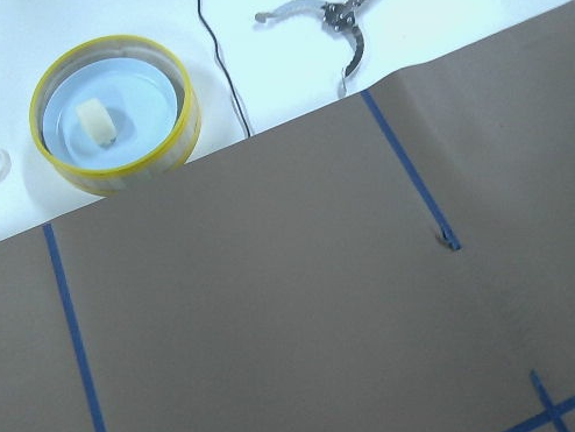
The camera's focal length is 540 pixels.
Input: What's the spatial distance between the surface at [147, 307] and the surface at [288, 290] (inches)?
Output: ~5 inches
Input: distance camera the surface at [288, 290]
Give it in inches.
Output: ~20 inches
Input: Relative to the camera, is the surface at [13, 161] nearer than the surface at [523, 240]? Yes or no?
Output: No
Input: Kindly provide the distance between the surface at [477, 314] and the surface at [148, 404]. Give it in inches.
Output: ~12 inches
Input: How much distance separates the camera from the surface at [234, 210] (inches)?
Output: ~21 inches
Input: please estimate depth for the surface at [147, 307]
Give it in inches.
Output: ~19 inches
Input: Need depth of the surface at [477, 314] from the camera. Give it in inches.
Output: ~19 inches
